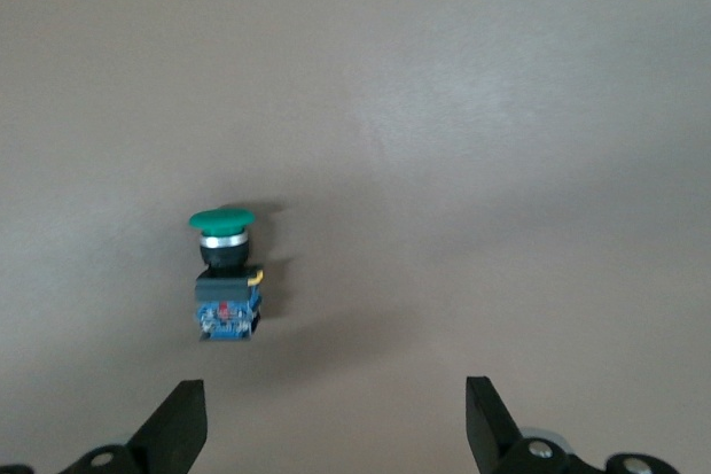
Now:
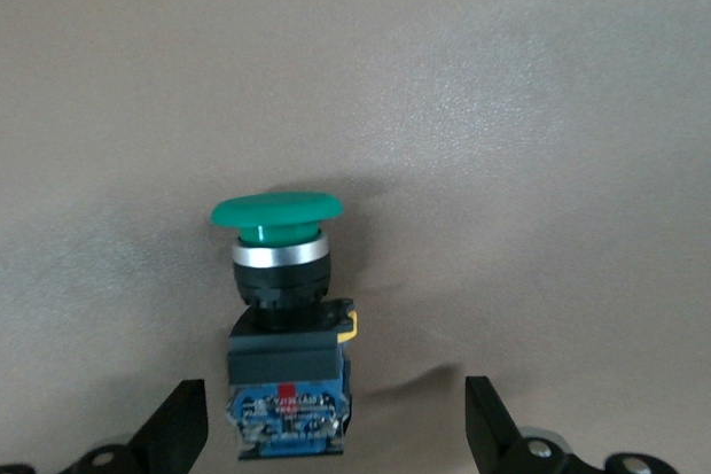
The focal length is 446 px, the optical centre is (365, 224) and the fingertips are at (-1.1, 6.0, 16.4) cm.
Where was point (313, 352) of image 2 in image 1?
[236, 287]
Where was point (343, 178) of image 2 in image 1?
[258, 201]
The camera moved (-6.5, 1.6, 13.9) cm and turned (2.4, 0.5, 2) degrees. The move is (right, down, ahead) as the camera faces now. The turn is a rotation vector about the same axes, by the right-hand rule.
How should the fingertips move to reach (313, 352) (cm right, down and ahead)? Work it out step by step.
Match in image 1: (236, 287)
Lens distortion: small
With the camera's turn undone = (236, 287) rotated by (-2.4, -0.5, -2) degrees = (233, 311)
Shift in x = 233 − 313 = -80 px
Pixels from centre = 233 − 365 = -132 px
Depth = (focal length × move right − pixels from centre × move ahead) / shift = (446 × (-6.5) − (-132) × 13.9) / (-80) = (-2899 − (-1834.8)) / (-80) = -1064.2 / (-80) = 13.3 cm
Right of the camera = (x − centre x) × depth / focal length = (313 − 365) × 13.3 / 446 = -1.6 cm
Down from the camera = (y − centre y) × depth / focal length = (352 − 224) × 13.3 / 446 = 3.8 cm
Offset = (right, down, depth) − fingertips = (-1.6, 3.8, 13.3) − (-1.1, 6.0, 16.4) = (-0.5, -2.2, -3.1) cm
Between the fingers? no
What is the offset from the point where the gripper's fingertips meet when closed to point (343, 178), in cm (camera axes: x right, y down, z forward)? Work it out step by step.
Match in image 1: (258, 201)
Lens distortion: small
With the camera's turn undone = (258, 201) rotated by (-2.4, -0.5, -2) degrees = (254, 223)
Shift in x = 254 − 343 = -89 px
Pixels from centre = 254 − 365 = -111 px
Depth = (focal length × move right − pixels from centre × move ahead) / shift = (446 × (-6.5) − (-111) × 13.9) / (-89) = (-2899 − (-1542.9)) / (-89) = -1356.1 / (-89) = 15.2 cm
Right of the camera = (x − centre x) × depth / focal length = (343 − 365) × 15.2 / 446 = -0.7 cm
Down from the camera = (y − centre y) × depth / focal length = (178 − 224) × 15.2 / 446 = -1.6 cm
Offset = (right, down, depth) − fingertips = (-0.7, -1.6, 15.2) − (-1.1, 6.0, 16.4) = (0.4, -7.6, -1.2) cm
Between the fingers? no
